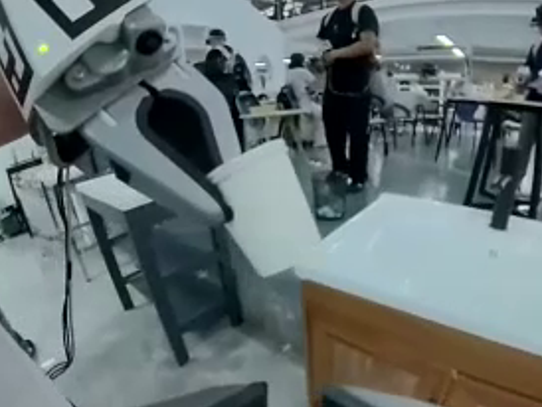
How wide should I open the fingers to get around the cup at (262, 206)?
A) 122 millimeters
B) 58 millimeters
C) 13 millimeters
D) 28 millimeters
B
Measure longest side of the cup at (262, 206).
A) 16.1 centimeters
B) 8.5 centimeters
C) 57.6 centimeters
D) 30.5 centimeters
B
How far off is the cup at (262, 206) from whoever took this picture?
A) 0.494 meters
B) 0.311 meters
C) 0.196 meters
C
